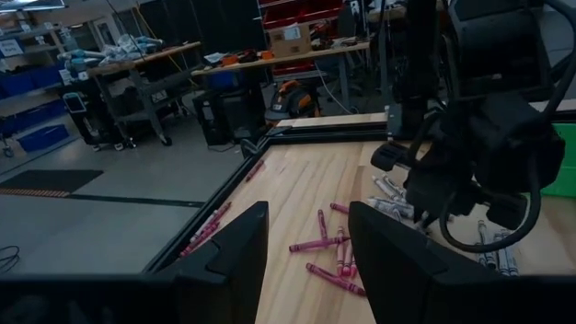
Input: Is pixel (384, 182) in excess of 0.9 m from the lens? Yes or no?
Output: no
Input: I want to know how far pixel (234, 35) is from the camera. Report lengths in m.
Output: Pixel (234, 35) sits about 4.27 m away.
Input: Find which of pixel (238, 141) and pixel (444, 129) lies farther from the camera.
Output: The more distant is pixel (238, 141).
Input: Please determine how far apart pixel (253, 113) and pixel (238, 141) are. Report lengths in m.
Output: They're about 0.35 m apart.
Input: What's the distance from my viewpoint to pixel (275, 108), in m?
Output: It's about 2.33 m away.
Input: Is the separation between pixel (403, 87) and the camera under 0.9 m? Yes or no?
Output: yes
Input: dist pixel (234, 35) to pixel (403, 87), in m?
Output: The distance is about 4.15 m.
